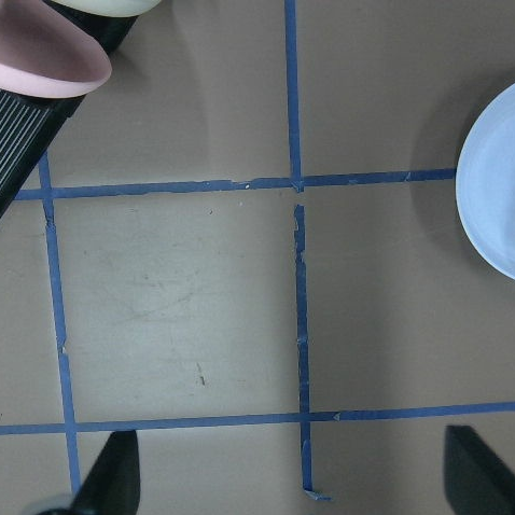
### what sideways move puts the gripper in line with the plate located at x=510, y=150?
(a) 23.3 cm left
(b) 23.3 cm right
b

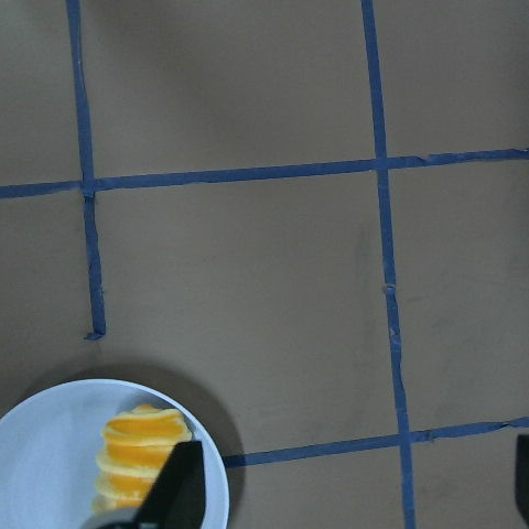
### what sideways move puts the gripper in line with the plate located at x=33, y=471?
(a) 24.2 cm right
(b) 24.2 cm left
b

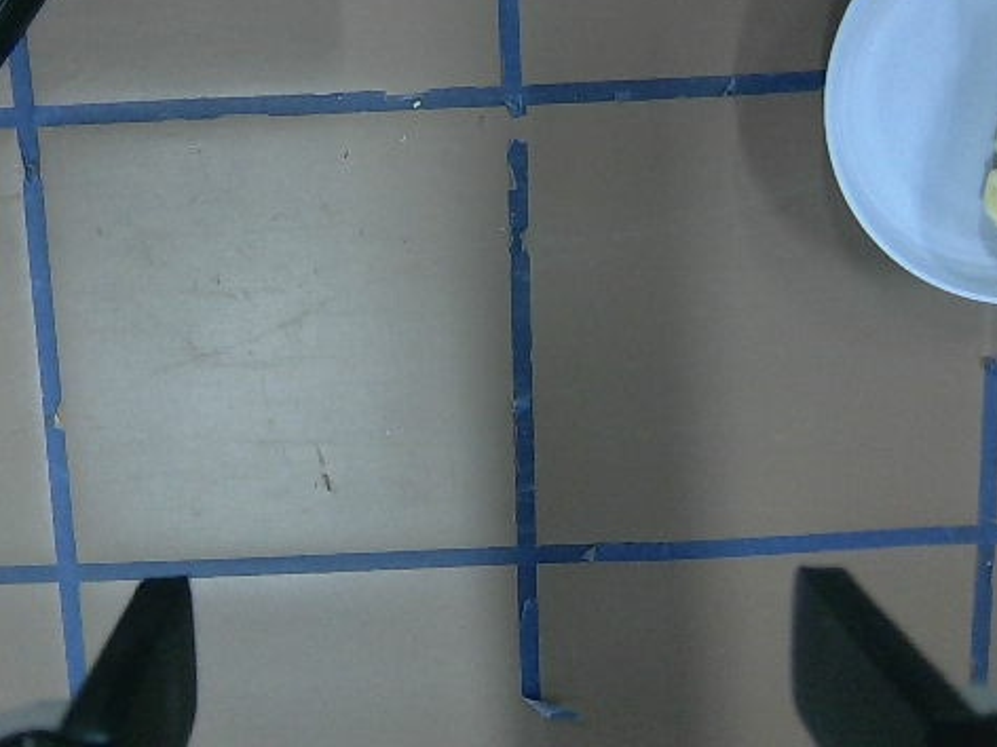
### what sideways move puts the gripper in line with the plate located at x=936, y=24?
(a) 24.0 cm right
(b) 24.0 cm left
a

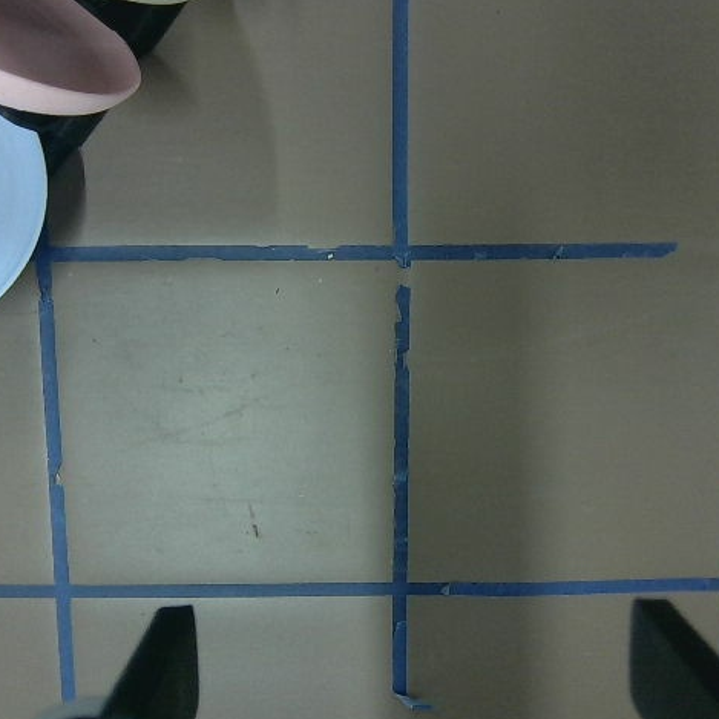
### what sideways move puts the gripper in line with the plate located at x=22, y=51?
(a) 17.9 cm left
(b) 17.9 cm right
a

